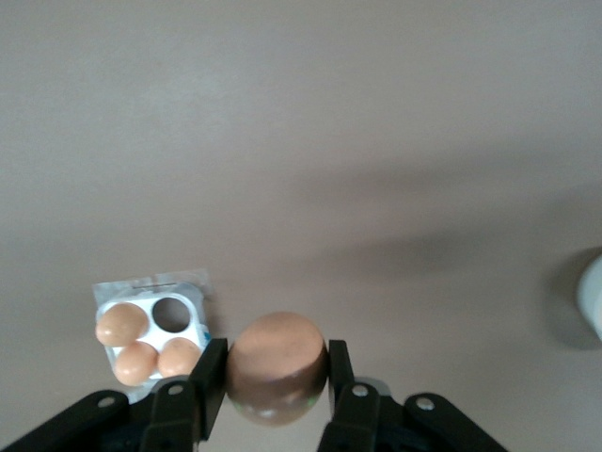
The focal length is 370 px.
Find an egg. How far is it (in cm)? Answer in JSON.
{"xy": [124, 324], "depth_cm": 35.1}
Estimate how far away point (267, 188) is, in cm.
36.1
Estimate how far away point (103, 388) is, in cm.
43.3
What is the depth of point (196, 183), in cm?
36.3
